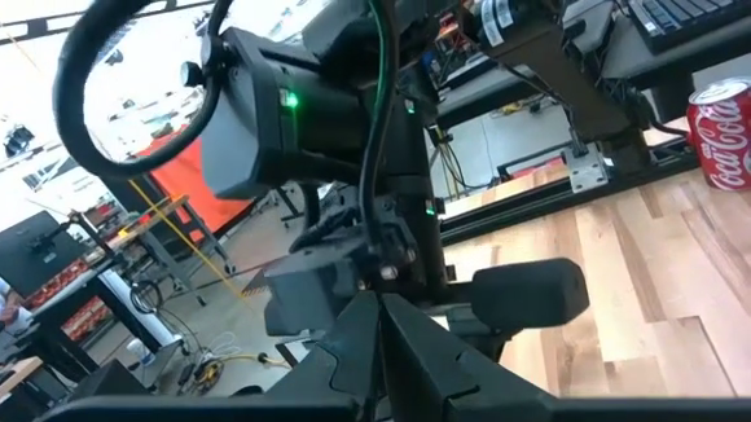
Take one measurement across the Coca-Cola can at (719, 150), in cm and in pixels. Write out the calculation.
Actual size ≈ 12.6 cm
Edge pixels: (719, 82), (719, 188)
Size in pixels = 188 - 82 = 106 px
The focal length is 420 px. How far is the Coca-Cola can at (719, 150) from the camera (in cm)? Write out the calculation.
Distance = focal length × actual size / size in pixels = 420 × 12.6 / 106 = 49.9 cm
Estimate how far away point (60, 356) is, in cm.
275.9
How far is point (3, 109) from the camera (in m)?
4.287
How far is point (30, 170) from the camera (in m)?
4.423
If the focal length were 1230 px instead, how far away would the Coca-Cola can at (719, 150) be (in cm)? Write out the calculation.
Distance = focal length × actual size / size in pixels = 1230 × 12.6 / 106 = 146.2 cm
